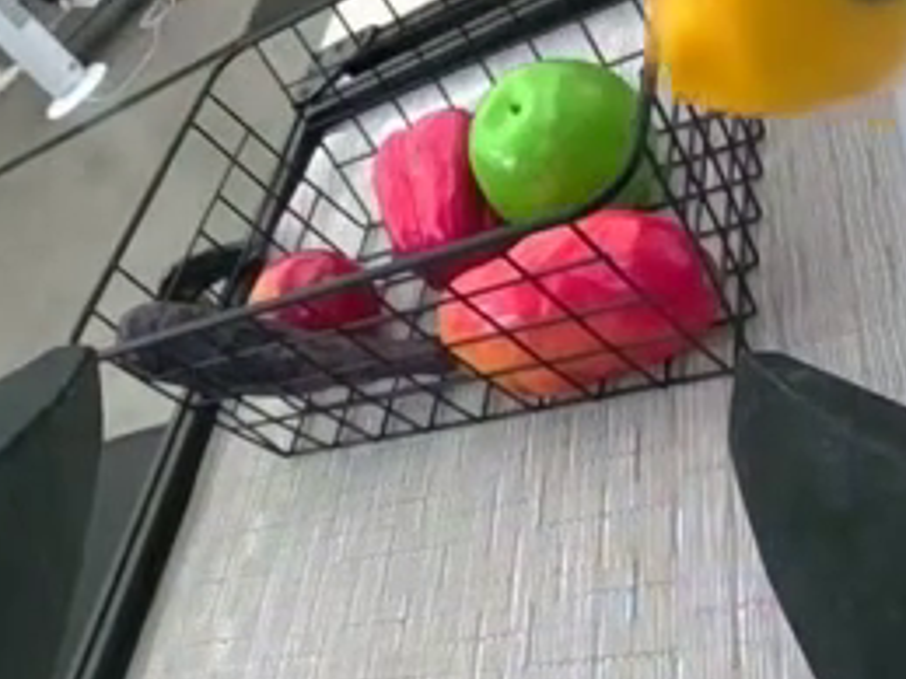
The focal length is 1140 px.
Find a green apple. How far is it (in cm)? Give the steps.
Pixel: (554, 124)
Opposite edges: (470, 141), (631, 141)
Size in pixels = 631 − 470 = 161 px
True size ≈ 6.8 cm
Depth = focal length × true size ÷ size in pixels = 1140 × 6.8 ÷ 161 = 48.1 cm
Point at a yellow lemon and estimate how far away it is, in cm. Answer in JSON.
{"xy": [771, 36], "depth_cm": 23.7}
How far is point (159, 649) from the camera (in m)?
0.52
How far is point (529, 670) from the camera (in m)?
0.39
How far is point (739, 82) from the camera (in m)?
0.24
